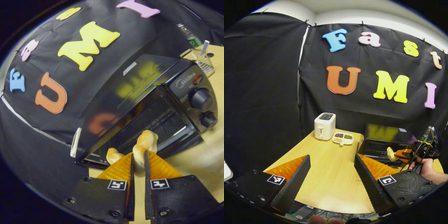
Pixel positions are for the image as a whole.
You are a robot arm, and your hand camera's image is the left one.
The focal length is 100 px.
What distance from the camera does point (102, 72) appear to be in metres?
0.589

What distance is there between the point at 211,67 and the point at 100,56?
59.0cm

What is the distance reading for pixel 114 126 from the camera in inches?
5.60

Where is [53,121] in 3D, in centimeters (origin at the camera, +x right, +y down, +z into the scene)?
(-51.0, 8.6, 74.0)

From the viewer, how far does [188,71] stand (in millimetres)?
95

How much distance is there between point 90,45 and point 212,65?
0.664 metres

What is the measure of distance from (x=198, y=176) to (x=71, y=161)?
959 millimetres

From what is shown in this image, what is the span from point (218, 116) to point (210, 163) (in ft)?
0.442

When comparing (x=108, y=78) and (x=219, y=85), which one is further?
(x=108, y=78)

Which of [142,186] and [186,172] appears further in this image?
[142,186]

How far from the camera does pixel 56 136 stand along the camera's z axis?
29.79 inches

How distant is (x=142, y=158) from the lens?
109 millimetres

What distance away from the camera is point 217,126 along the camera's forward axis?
0.132 meters

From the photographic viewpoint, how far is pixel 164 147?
0.196 meters

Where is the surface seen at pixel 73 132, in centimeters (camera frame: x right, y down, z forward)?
(-33.5, 18.6, 78.4)

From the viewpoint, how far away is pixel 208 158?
0.117 meters

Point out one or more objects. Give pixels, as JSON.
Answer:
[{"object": "oven", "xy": [153, 102]}, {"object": "bread", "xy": [145, 144]}]

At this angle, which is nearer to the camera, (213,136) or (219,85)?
(213,136)
